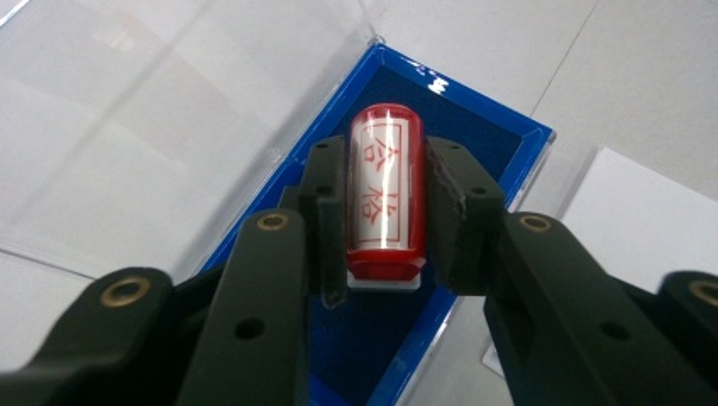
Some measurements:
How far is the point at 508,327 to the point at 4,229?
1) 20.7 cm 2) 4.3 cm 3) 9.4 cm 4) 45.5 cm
1)
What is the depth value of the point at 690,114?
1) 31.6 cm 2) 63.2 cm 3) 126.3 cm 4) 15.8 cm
4)
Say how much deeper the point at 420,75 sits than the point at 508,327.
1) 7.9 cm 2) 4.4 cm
1)
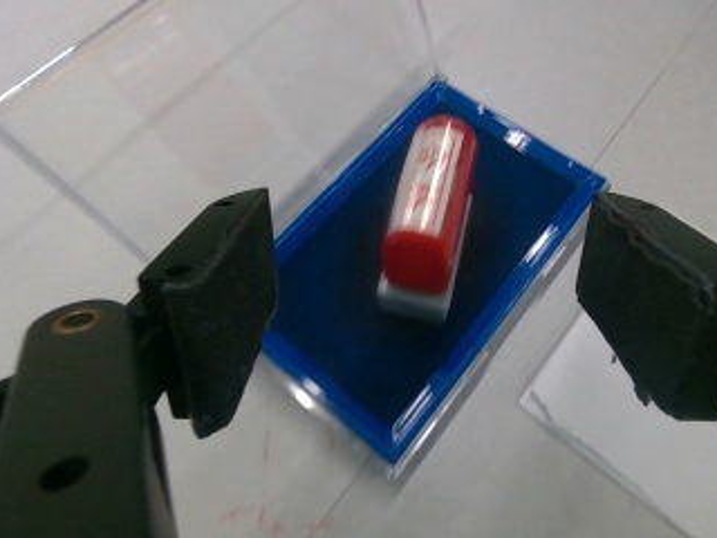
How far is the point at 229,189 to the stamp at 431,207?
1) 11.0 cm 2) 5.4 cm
1)
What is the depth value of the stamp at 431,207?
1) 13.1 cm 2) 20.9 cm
1)
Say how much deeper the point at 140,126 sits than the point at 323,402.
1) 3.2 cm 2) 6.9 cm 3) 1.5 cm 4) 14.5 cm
2)
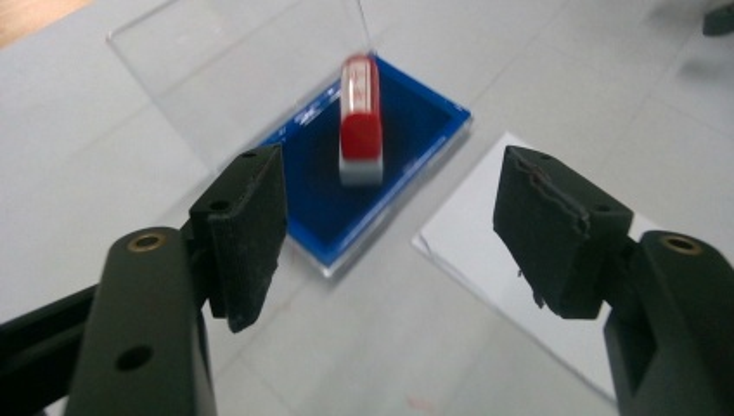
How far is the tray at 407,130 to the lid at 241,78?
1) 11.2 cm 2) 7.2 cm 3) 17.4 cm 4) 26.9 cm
1)
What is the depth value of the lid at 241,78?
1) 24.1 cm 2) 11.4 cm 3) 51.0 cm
1)
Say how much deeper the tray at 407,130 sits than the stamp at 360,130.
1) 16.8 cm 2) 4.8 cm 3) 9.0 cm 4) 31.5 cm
2)
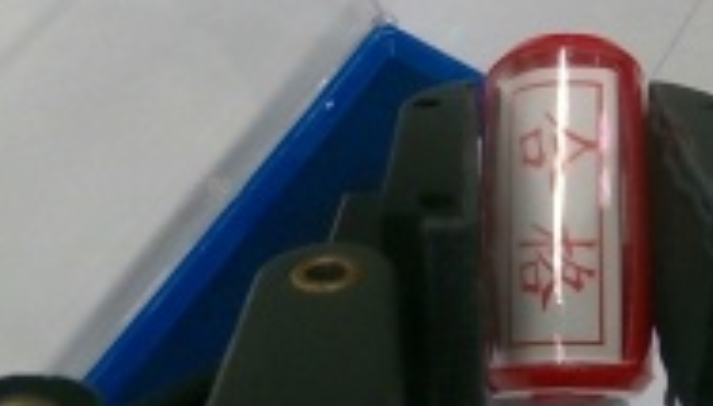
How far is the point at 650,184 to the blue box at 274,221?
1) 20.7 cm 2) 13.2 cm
2)
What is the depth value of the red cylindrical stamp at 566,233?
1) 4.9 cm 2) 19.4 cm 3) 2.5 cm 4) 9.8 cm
4)
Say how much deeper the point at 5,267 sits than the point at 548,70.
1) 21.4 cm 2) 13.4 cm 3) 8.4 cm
2)
